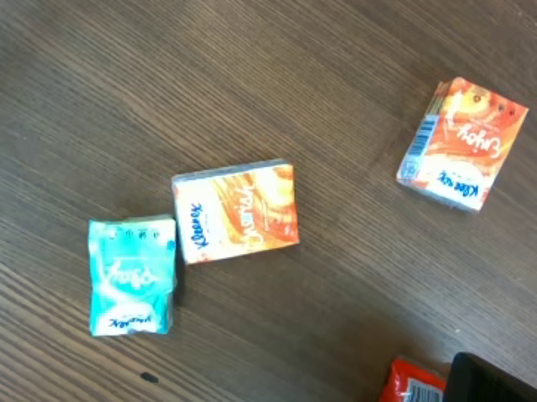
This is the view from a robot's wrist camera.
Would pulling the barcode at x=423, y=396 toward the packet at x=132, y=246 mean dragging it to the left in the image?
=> Yes.
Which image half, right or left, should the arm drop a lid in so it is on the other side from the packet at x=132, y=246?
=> Right.
